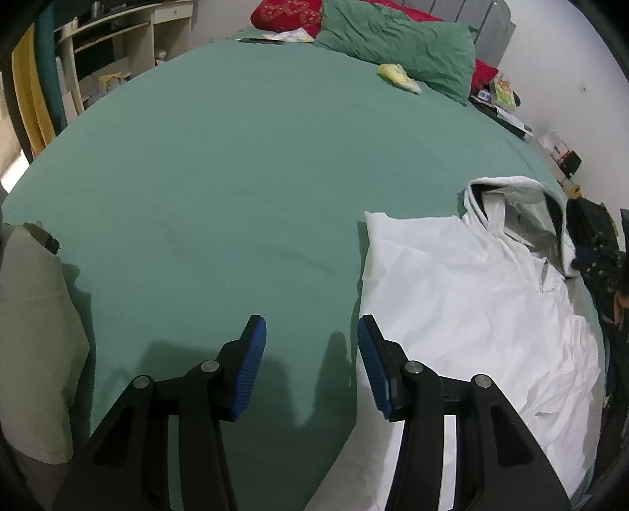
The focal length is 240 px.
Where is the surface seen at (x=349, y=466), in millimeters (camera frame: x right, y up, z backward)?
(20, -114, -96)

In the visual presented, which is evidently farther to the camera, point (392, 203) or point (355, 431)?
point (392, 203)

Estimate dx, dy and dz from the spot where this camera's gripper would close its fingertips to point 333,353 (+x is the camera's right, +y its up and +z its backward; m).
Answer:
(0.013, -0.021, -0.005)

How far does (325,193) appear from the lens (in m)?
0.202

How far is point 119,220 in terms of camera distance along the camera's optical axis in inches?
5.85

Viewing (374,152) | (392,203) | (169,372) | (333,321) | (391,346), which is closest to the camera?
(391,346)

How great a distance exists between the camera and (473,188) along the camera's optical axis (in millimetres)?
240

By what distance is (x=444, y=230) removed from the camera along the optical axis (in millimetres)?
198

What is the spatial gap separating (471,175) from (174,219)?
1.255 ft

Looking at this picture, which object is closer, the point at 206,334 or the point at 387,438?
the point at 387,438

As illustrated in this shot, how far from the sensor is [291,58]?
1.506ft

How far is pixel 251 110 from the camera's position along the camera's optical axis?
26.3 centimetres

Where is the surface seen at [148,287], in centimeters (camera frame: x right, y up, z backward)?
(-10.6, -1.8, -13.1)

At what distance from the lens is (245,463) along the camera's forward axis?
0.092 m

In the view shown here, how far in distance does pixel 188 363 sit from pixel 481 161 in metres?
0.504

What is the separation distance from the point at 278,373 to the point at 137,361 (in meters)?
0.086

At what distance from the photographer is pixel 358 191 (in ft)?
0.698

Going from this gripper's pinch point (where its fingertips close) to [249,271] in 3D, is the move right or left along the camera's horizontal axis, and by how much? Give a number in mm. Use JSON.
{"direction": "left", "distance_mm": 40}

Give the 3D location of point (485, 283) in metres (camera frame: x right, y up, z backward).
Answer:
(0.155, -0.023, -0.176)

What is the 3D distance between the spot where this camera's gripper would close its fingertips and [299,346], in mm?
18

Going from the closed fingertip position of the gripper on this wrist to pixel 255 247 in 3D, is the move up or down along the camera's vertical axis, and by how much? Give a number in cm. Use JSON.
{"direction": "up", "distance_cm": 4.2}

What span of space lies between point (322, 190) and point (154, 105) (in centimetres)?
29.3

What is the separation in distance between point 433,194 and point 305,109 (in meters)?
0.200

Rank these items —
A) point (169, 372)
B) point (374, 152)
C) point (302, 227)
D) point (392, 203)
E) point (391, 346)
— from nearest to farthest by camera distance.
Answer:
point (391, 346) < point (169, 372) < point (302, 227) < point (392, 203) < point (374, 152)

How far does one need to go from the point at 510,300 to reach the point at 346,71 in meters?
0.577

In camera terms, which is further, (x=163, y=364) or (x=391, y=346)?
(x=163, y=364)

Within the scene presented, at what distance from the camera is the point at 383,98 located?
1.255ft
